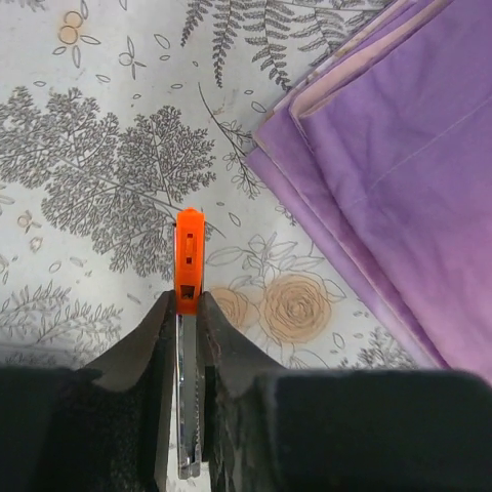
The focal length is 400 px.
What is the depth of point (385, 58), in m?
0.189
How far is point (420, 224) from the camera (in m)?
0.198
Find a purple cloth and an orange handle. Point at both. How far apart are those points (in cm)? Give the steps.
Purple cloth: pixel (404, 176), depth: about 19.6 cm
Orange handle: pixel (190, 222), depth: about 13.5 cm
Gap in the image plane: about 10.9 cm
Depth gap = 19.6 - 13.5 = 6.1 cm
Total distance = sqrt(gap in the image plane^2 + depth gap^2) = sqrt(10.9^2 + 6.1^2) = 12.5 cm
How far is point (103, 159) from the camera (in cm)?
21.0
